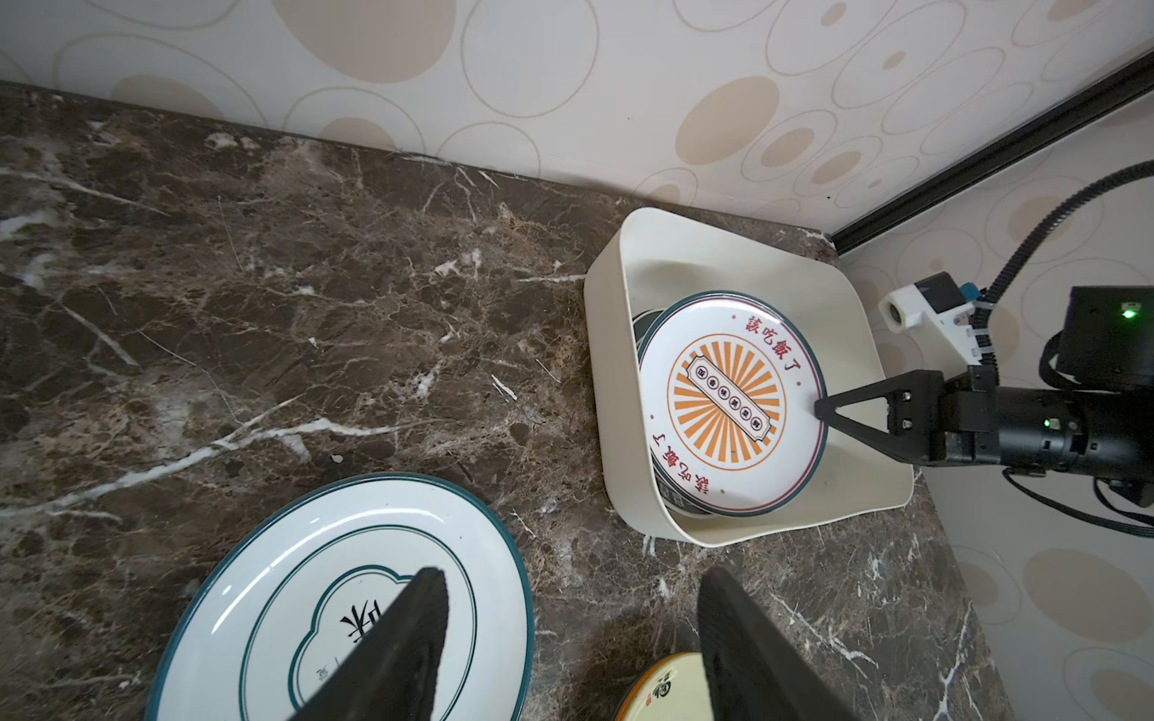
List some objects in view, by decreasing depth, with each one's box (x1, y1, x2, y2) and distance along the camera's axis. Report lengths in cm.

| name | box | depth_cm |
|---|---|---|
| cream plastic bin | [584, 208, 913, 547] | 39.6 |
| white green-rimmed plate | [145, 473, 534, 721] | 20.8 |

